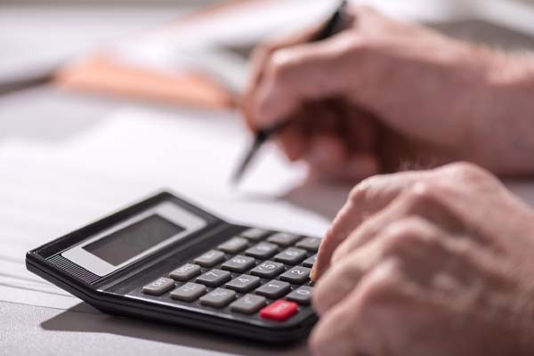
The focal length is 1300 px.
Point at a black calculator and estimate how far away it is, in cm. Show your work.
Location: (186, 270)
Edge pixels: (31, 251), (311, 288)
Span in the image = sqrt((311 - 31)^2 + (288 - 251)^2) = 282 px
Physical span ≈ 12.2 cm
Distance = focal length * physical span / span in the image = 1300 * 12.2 / 282 = 56.2 cm
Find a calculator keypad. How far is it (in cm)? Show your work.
Location: (246, 276)
Edge pixels: (143, 290), (312, 265)
Span in the image = sqrt((312 - 143)^2 + (290 - 265)^2) = 171 px
Physical span ≈ 7.3 cm
Distance = focal length * physical span / span in the image = 1300 * 7.3 / 171 = 55.5 cm
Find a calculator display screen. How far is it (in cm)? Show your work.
Location: (133, 239)
Edge pixels: (93, 254), (181, 226)
Span in the image = sqrt((181 - 93)^2 + (254 - 226)^2) = 92 px
Physical span ≈ 4.2 cm
Distance = focal length * physical span / span in the image = 1300 * 4.2 / 92 = 59.3 cm
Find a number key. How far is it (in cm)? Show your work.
Location: (248, 303)
Edge pixels: (230, 308), (264, 301)
Span in the image = sqrt((264 - 230)^2 + (308 - 301)^2) = 35 px
Physical span ≈ 1.4 cm
Distance = focal length * physical span / span in the image = 1300 * 1.4 / 35 = 52.0 cm
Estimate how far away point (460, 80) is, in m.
0.768
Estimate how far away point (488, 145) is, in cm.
77.2
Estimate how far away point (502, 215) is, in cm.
48.1
